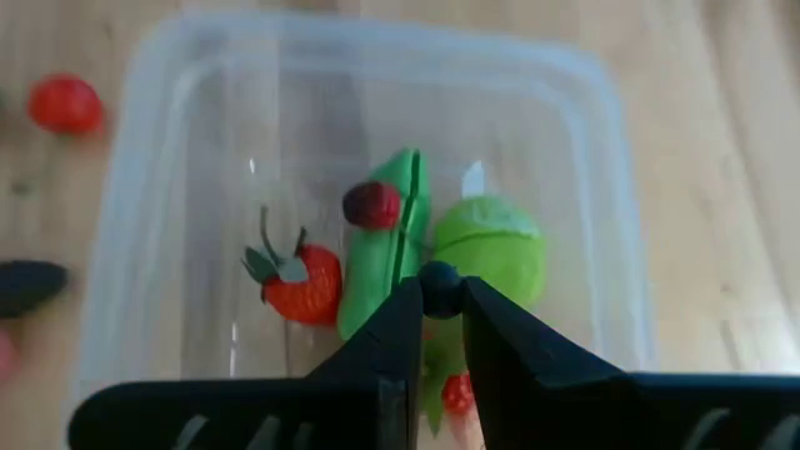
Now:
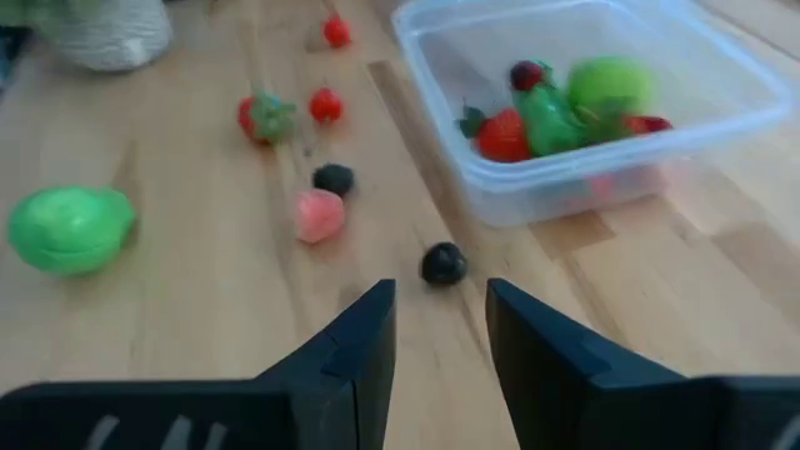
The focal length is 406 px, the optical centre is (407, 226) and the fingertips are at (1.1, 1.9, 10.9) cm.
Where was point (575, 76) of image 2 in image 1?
[440, 218]
